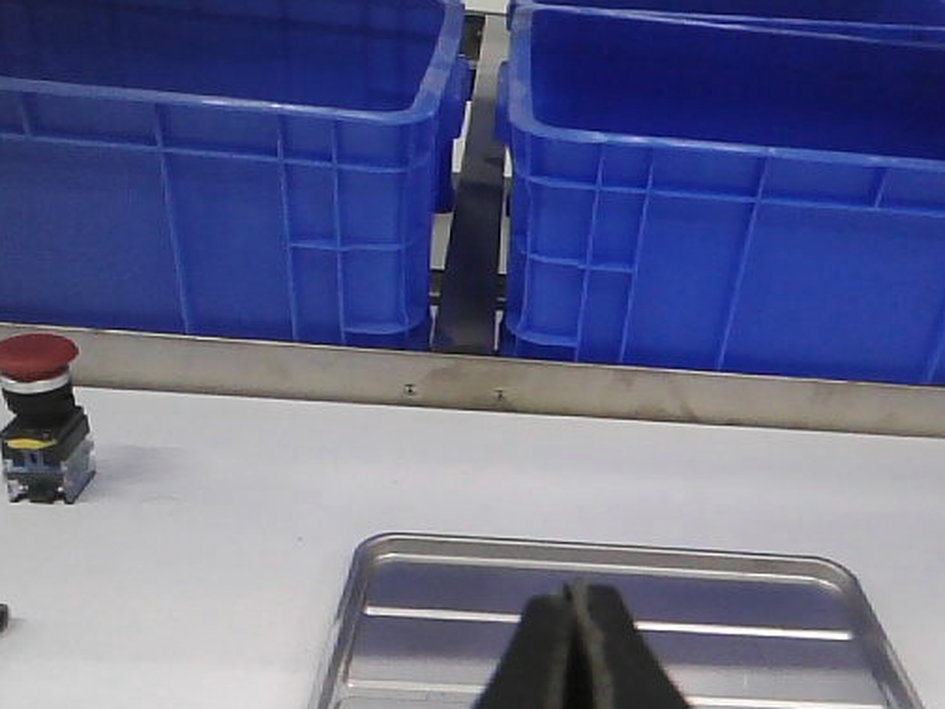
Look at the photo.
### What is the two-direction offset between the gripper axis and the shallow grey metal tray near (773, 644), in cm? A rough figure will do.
right by 9 centimeters, down by 17 centimeters

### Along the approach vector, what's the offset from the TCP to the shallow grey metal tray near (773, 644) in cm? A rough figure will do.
25 centimeters

